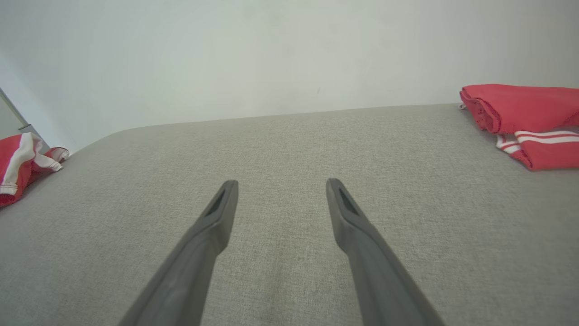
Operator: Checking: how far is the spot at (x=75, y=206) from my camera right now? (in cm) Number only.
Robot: 28.3
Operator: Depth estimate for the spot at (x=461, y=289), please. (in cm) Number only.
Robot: 13.9
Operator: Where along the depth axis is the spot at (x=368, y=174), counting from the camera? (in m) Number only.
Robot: 0.233
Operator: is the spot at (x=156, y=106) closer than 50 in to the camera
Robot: Yes.
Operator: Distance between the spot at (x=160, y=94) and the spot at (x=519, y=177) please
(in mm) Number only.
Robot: 834
